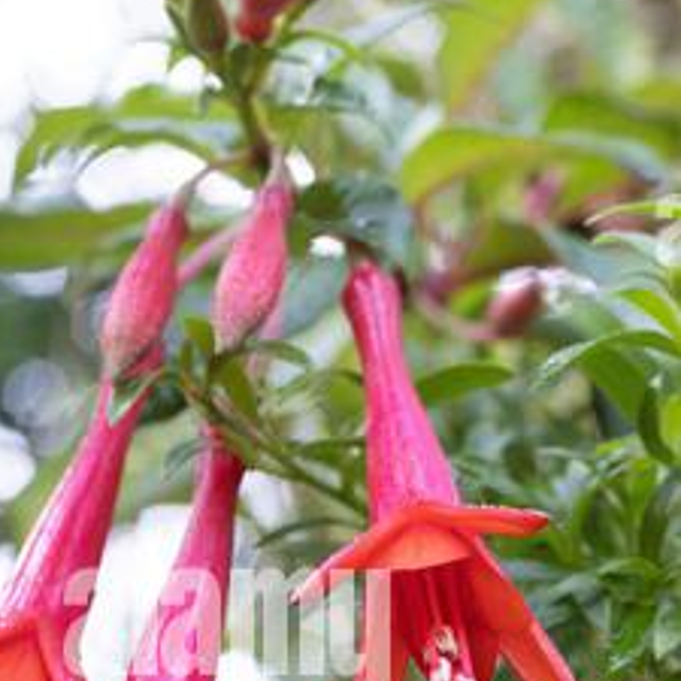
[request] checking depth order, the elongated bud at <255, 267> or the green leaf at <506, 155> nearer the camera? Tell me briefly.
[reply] Closer: the elongated bud
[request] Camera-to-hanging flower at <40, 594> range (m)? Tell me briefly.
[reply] About 0.289 m from the camera.
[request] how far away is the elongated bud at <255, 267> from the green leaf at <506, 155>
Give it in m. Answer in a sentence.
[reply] My estimate is 0.097 m.
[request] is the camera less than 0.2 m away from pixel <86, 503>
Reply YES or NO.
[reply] NO
